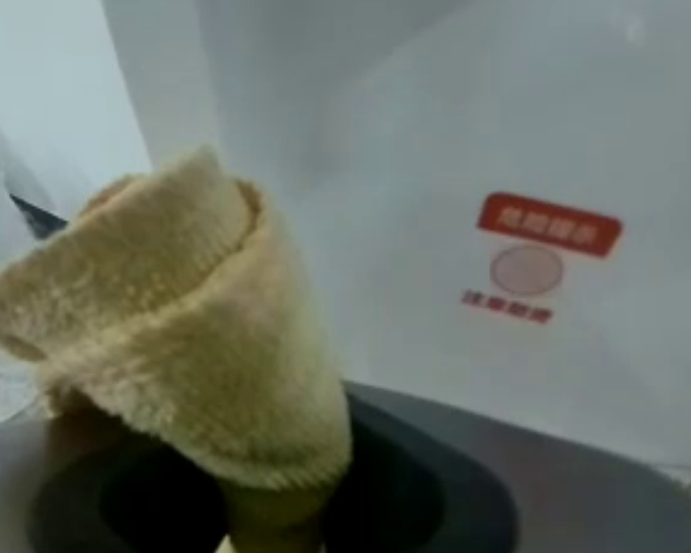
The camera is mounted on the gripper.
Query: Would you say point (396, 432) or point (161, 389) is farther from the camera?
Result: point (396, 432)
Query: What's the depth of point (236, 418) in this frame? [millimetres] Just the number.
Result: 69
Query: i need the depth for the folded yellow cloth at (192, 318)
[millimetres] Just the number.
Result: 58
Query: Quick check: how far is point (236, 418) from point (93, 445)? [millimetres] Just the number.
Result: 34
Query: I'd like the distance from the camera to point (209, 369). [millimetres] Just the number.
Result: 63
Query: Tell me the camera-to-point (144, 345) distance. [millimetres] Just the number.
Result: 56
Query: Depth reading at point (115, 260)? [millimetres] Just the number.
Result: 54
